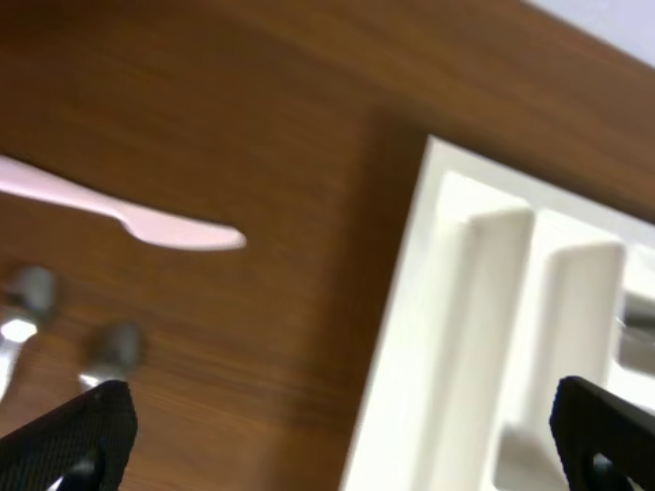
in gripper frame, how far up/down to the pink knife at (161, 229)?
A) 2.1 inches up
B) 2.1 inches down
B
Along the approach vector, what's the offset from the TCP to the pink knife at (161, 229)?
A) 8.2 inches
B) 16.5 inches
A
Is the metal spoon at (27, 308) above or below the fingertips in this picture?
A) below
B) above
B
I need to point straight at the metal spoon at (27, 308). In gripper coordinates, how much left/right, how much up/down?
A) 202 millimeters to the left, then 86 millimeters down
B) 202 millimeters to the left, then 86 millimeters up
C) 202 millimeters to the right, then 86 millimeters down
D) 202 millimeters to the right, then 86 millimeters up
A
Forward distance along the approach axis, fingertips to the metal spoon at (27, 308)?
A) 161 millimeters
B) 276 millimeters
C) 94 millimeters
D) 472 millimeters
A
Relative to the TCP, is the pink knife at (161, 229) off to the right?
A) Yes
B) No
B
